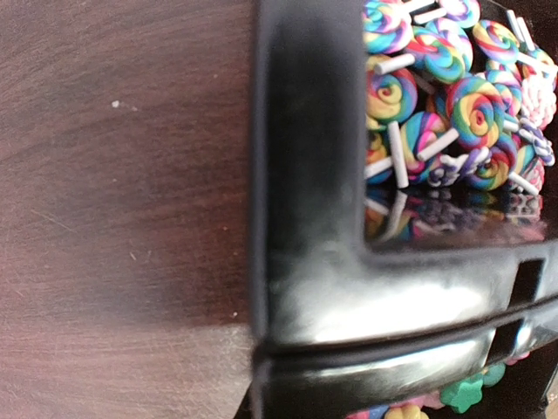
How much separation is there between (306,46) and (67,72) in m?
0.10

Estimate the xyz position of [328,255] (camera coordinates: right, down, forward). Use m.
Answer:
(0.005, 0.005, 0.037)

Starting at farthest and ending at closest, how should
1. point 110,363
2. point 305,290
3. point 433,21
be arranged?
point 110,363 → point 433,21 → point 305,290

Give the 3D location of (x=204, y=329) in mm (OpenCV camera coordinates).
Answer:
(-33, 45, 109)

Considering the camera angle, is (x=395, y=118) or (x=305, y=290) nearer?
(x=305, y=290)

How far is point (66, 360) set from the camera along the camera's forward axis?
0.10m

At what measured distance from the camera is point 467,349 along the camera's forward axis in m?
0.04

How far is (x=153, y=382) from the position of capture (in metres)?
0.11

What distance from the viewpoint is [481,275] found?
0.04 m

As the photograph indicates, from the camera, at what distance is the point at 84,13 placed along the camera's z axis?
0.08 meters

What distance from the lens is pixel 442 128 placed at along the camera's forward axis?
8.4 cm

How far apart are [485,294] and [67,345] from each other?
0.16 m

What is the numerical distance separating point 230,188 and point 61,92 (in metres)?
0.08

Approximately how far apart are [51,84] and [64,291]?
0.08 m

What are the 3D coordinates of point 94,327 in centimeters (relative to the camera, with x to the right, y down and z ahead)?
(-8.3, 4.7, 10.2)

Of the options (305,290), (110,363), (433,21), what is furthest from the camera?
(110,363)

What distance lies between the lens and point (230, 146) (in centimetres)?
9.7

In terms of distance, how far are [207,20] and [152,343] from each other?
0.13 metres

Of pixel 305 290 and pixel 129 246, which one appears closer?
pixel 305 290

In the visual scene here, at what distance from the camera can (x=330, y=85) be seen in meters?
0.03

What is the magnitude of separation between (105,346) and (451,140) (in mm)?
158

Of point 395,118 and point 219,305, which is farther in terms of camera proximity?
point 219,305

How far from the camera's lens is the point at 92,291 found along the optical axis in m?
0.10
